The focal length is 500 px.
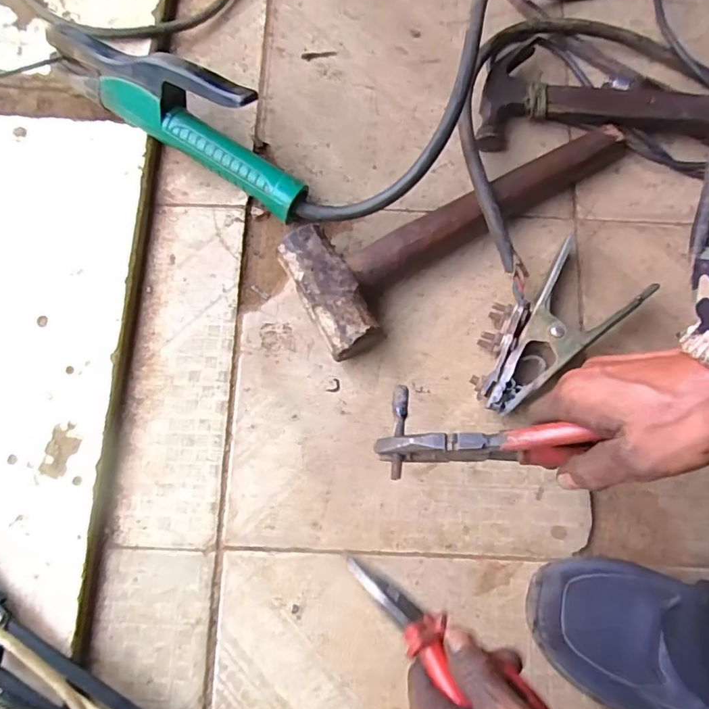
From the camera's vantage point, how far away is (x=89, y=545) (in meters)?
0.395

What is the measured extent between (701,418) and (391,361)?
0.231 m

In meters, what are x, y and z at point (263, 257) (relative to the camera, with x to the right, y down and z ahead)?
(-0.083, -0.089, 0.460)

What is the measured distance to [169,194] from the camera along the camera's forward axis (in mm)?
471

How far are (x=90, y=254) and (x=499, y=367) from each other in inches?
14.30

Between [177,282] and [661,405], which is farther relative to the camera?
[177,282]

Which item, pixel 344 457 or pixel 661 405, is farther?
pixel 344 457

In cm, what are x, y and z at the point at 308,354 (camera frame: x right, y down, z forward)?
(-4.0, 0.0, 43.1)

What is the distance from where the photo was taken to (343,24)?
1.677 feet

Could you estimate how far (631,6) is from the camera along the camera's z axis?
0.522m

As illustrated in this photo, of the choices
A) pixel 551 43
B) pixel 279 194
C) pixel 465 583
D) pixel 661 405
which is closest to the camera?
pixel 661 405

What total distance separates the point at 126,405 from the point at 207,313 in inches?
4.11

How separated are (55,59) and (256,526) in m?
0.445

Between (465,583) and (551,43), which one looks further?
(551,43)

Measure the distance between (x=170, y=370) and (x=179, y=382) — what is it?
1.3cm

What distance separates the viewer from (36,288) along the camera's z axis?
0.438 m

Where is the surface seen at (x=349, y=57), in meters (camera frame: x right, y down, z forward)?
(-0.005, -0.296, 0.503)

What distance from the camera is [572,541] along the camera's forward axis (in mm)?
402

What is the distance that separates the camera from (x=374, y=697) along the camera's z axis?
1.230ft

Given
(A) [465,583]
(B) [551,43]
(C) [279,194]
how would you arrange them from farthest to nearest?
(B) [551,43]
(C) [279,194]
(A) [465,583]

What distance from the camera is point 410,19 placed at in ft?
1.683

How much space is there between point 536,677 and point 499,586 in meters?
0.069

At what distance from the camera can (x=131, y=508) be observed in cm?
40.6
